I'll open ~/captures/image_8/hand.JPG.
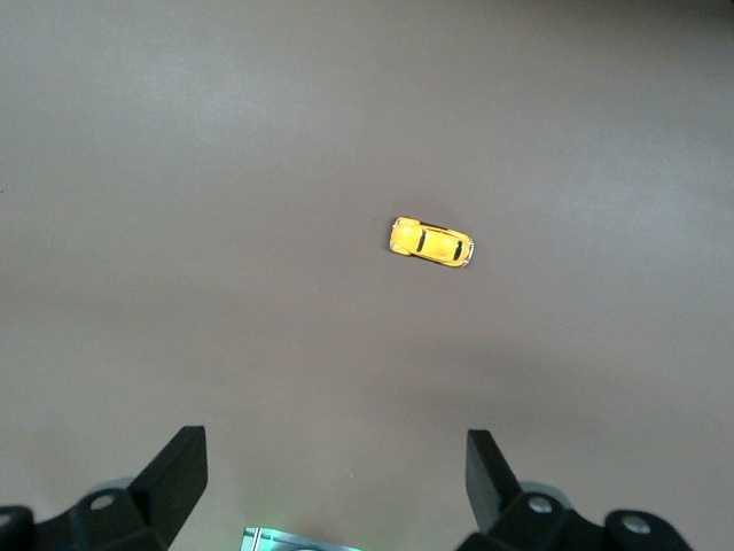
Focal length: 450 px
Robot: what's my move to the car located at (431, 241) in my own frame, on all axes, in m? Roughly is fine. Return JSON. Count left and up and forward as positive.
{"left_m": -0.09, "up_m": 0.06, "forward_m": 0.42}

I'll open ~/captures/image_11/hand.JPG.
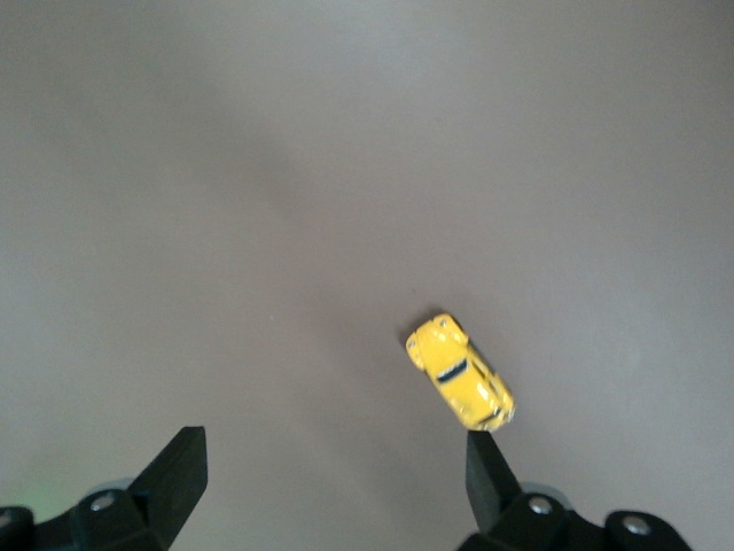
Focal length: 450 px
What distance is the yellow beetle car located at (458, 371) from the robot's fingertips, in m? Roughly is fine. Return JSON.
{"estimate_m": 0.20}

